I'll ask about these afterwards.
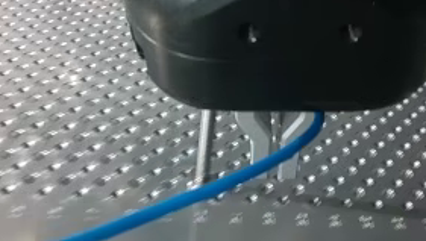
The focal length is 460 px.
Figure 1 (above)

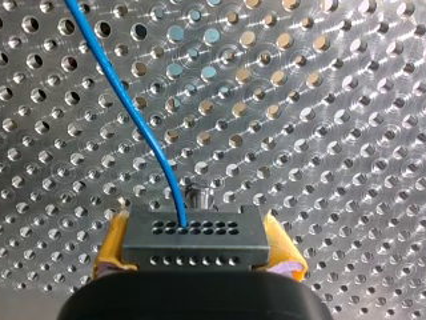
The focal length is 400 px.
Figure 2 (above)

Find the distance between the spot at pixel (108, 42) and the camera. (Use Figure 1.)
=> Approximately 16.3 inches.
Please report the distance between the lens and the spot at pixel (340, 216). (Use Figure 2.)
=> 10.9 inches, roughly.
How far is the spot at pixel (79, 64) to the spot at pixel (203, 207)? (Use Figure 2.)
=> Just about 4.5 inches.
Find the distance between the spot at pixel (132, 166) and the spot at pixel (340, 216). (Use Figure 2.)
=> Just about 5.6 inches.
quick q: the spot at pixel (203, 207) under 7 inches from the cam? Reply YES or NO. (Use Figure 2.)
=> NO
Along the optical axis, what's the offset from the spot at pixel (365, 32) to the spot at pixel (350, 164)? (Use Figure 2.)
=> 1.4 inches more distance.
